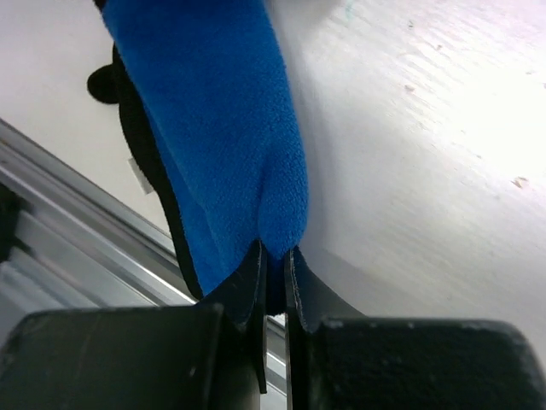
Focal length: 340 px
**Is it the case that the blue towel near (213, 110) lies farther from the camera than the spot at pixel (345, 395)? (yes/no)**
yes

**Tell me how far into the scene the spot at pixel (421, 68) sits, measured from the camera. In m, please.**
0.133 m

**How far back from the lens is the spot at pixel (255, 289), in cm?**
9.2 cm

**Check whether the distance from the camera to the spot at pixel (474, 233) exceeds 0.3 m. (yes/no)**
no

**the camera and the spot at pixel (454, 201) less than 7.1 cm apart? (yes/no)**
no

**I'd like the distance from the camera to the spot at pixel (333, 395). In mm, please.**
32 mm

